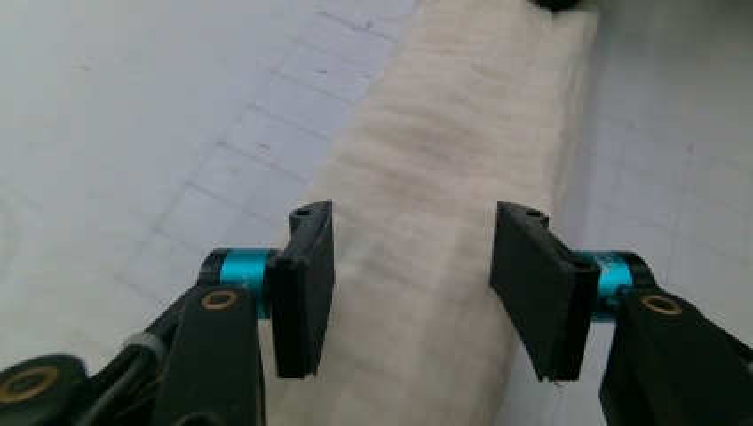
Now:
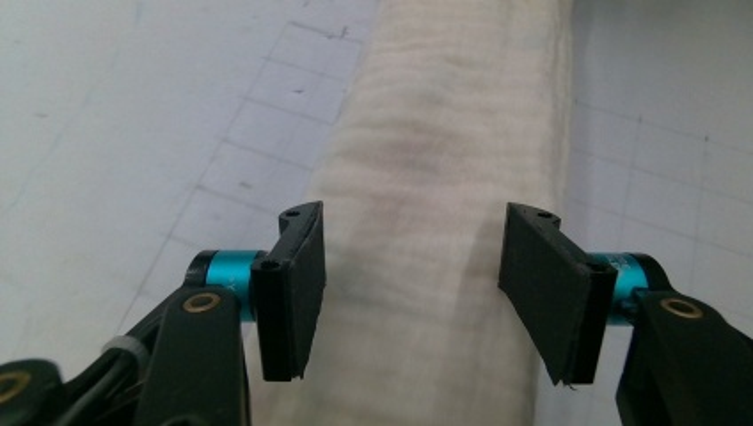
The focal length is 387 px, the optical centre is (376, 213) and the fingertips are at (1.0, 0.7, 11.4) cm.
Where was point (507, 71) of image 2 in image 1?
[526, 86]
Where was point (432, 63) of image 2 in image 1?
[460, 67]
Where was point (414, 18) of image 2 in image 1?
[451, 27]
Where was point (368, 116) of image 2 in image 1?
[395, 101]
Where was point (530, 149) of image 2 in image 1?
[537, 154]
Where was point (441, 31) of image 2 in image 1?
[473, 42]
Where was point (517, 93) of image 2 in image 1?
[533, 104]
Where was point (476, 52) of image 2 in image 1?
[502, 65]
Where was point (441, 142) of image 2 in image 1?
[457, 136]
